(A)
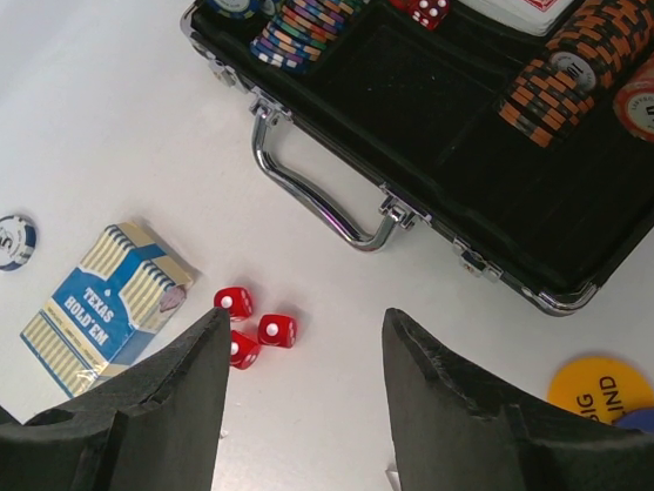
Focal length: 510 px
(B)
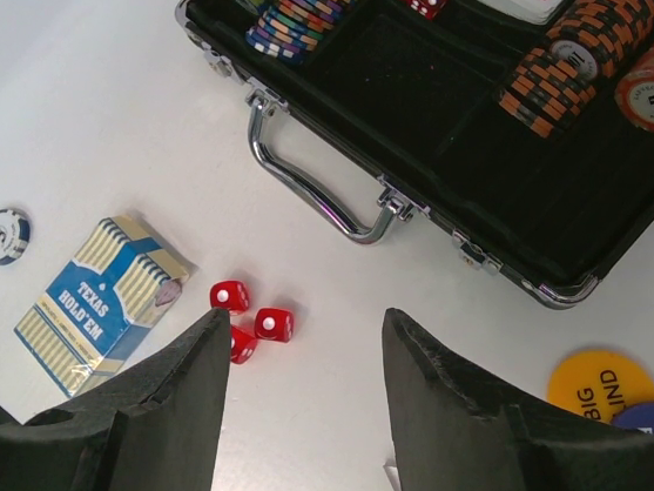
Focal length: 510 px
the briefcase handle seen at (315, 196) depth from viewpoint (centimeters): 30.1
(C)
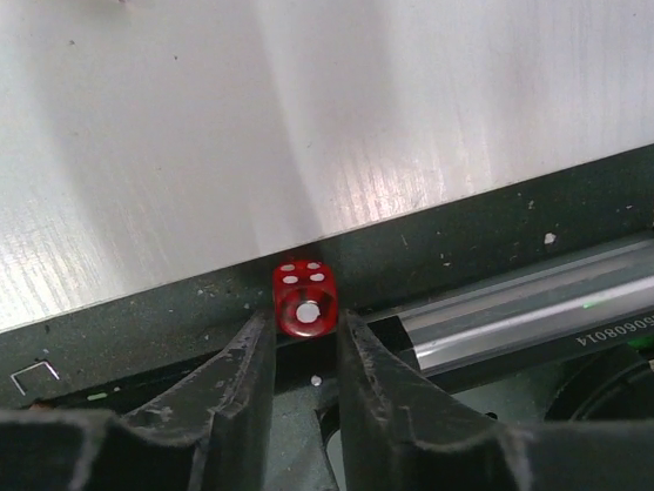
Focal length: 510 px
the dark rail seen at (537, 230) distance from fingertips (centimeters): 7.8
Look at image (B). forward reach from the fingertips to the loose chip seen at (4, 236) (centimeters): 15.7
